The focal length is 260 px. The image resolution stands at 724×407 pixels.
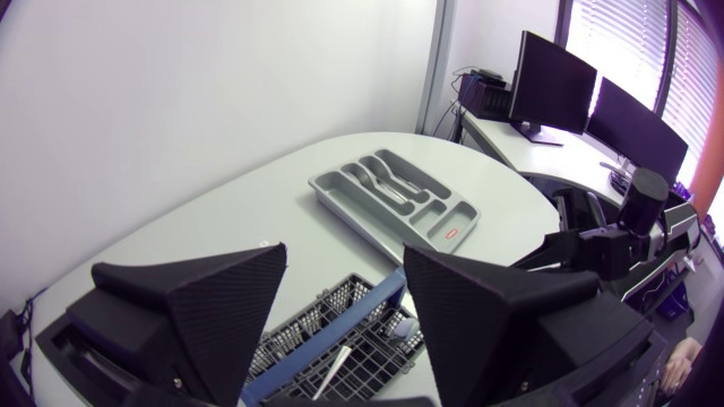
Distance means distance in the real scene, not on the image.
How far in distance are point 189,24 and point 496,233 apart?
35.41 inches

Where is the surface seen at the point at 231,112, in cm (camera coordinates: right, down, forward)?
(-32.0, -19.2, 61.2)

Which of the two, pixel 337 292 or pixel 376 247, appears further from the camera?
pixel 376 247

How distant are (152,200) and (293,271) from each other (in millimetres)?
432

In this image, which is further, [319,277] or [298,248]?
[298,248]

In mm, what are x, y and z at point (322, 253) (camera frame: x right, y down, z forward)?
(-59, 144, 515)

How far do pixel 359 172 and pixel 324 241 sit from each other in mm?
228

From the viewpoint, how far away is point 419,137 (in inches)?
38.42

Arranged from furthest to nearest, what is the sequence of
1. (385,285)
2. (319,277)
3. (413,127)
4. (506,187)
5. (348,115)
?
(413,127)
(348,115)
(506,187)
(319,277)
(385,285)

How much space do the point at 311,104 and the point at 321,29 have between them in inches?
9.87

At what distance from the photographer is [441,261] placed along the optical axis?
0.067 m

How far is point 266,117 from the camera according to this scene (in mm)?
707

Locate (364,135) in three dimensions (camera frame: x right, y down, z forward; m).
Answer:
(0.051, -0.186, 0.952)

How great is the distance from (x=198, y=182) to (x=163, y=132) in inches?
7.30

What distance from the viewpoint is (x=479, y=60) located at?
5.353 feet

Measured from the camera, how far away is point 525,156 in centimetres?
95.1

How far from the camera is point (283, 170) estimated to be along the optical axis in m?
0.742

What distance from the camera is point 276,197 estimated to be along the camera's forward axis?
64.3cm

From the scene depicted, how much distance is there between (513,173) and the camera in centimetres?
82.2

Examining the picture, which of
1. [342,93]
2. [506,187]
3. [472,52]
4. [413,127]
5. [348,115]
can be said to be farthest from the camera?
[472,52]

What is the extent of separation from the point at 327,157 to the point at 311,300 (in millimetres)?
483

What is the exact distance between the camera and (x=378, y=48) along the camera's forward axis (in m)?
0.904

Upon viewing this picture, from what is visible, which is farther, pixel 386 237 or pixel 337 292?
pixel 386 237
